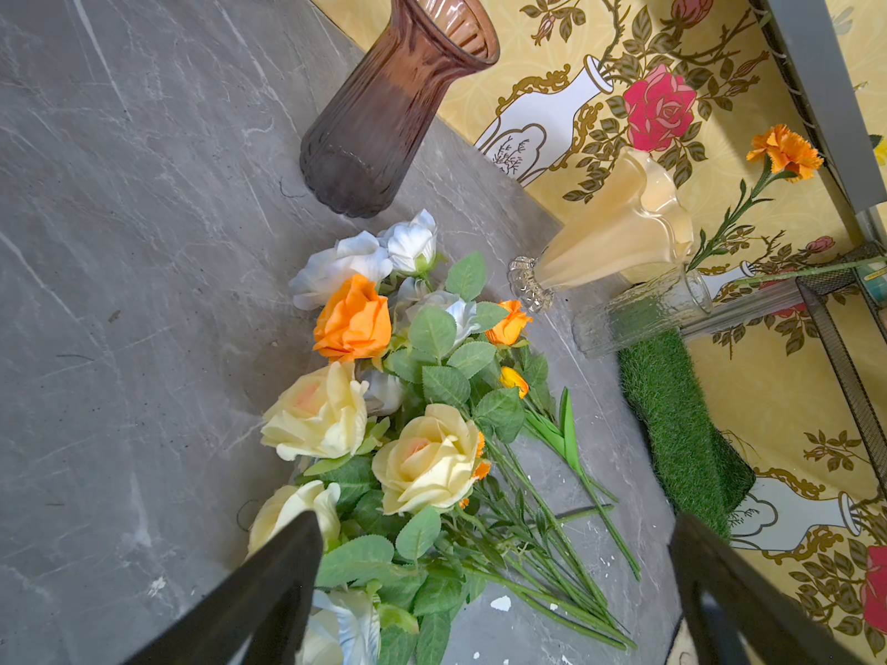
Prompt: If the robot picked up the soft cream bloom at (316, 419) and carried it over to the smoky purple-brown vase, would it move up or down in the image?
Options: down | up
Response: up

Prompt: Based on the image, should the gripper go left or right to approach the soft cream bloom?
Options: left | right
Response: left

Prompt: To line up with the smoky purple-brown vase, should the gripper sidestep left or right?
Options: right | left
Response: left

Prompt: Hey, if I nudge the gripper 30 cm forward, are the fingertips going to end up past the soft cream bloom?
Options: Yes | No
Response: Yes

